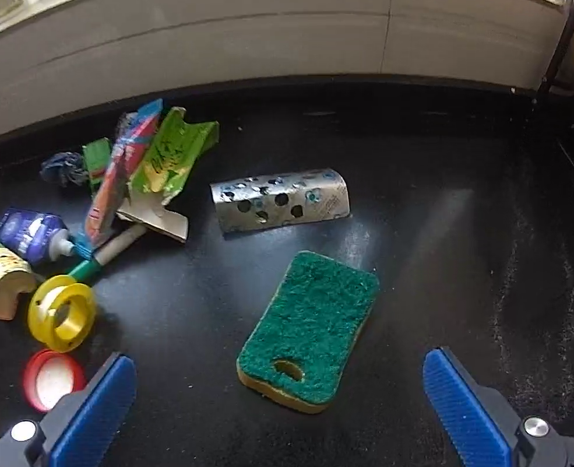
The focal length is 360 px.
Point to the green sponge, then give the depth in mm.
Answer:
(309, 328), 220 mm

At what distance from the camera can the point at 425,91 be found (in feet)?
1.189

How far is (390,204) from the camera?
0.310m

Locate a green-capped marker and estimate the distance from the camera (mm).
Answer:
(104, 257), 271 mm

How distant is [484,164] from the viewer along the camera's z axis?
34.3cm

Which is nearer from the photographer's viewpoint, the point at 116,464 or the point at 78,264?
the point at 116,464

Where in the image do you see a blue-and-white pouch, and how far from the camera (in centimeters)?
(31,235), 27.7 centimeters

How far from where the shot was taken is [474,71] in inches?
13.79

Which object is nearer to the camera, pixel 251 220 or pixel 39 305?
pixel 39 305

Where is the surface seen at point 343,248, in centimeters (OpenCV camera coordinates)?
(4.5, 1.1, 28.5)

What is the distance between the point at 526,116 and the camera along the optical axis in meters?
0.382

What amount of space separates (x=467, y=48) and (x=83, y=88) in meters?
0.425

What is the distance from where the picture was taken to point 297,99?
0.365m

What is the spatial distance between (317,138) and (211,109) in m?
0.117

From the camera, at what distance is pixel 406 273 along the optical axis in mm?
272

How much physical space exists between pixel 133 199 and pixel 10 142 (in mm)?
250

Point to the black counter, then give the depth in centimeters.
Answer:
(483, 246), 28.5 centimeters

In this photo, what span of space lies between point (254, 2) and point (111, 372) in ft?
1.045

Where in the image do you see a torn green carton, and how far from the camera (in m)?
(169, 164), 0.308 m

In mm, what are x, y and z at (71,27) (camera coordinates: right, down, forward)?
(-209, -207, 263)

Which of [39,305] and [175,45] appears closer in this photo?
[39,305]

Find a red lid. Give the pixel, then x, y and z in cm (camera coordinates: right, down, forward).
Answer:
[52,380], at (-18.0, 10.9, 21.4)

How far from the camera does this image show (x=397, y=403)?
0.216 m
